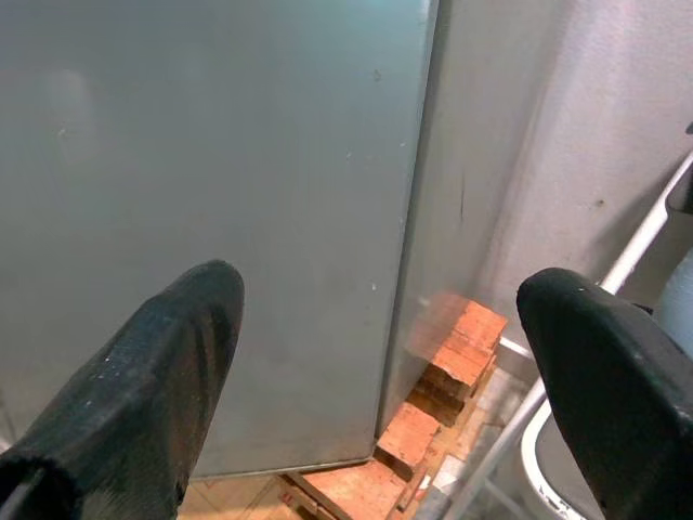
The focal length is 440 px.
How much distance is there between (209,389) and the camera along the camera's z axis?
0.082 meters

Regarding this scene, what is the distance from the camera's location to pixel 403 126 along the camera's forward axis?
1.014ft

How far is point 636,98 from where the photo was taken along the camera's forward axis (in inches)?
24.04

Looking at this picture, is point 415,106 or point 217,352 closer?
point 217,352

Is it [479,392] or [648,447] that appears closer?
[648,447]

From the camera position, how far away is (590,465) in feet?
0.248

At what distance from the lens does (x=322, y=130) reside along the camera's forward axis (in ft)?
0.984

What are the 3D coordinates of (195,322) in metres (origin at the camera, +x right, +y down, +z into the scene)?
(-0.025, 0.011, 0.073)

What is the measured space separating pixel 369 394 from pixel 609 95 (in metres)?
0.546

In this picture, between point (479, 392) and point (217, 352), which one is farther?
point (479, 392)

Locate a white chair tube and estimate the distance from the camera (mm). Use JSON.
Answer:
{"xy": [640, 238], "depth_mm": 528}

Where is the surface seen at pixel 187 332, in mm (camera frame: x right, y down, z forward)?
(-25, 12, 70)

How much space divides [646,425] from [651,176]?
0.731m

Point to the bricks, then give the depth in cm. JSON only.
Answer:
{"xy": [449, 364], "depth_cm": 77.8}

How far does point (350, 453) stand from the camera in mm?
616

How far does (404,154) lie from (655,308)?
41.4 centimetres

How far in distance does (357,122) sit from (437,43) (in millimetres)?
79

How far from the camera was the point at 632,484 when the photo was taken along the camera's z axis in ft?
0.213

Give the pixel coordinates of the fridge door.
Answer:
(216, 196)

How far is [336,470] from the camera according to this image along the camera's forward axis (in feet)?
2.076
